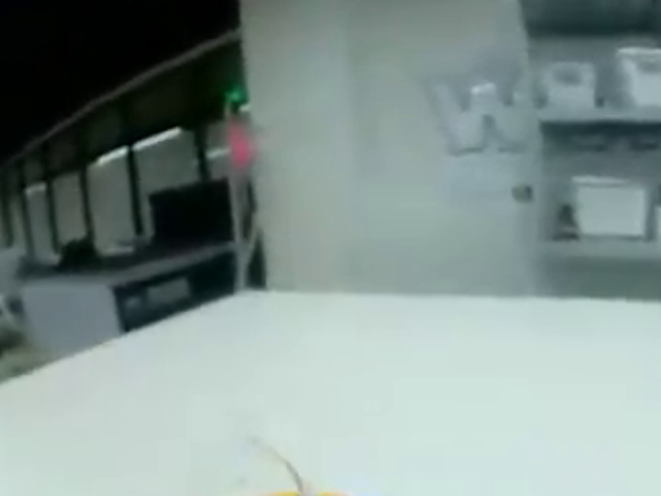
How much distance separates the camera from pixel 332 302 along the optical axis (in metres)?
0.894

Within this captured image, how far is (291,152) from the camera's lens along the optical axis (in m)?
2.620

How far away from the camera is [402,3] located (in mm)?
2411

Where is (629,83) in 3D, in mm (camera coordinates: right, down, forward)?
(1236, -713, 1393)

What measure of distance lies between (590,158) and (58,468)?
2563 mm

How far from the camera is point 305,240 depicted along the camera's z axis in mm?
2672

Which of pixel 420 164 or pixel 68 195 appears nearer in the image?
pixel 420 164

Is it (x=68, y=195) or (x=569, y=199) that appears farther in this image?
(x=68, y=195)

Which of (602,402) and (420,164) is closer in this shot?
(602,402)

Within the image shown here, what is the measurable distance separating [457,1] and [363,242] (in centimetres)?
164.9

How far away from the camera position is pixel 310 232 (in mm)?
2657

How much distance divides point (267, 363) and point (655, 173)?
243.0 centimetres

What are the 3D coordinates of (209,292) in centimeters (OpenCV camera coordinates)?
(-70.8, 25.4, 248.2)

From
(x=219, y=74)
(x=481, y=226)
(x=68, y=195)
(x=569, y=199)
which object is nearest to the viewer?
(x=569, y=199)

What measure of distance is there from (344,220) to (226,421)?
2.220 metres

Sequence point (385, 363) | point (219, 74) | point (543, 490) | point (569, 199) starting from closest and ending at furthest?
point (543, 490), point (385, 363), point (569, 199), point (219, 74)

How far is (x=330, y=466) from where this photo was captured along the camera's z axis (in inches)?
12.36

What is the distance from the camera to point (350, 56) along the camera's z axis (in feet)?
8.059

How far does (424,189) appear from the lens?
98.51 inches

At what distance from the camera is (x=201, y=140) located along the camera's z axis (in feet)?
11.358

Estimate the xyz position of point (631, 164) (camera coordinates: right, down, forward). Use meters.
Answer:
(1.684, -0.510, 1.983)

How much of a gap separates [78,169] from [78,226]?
621 millimetres

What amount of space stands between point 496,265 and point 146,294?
191.8 cm
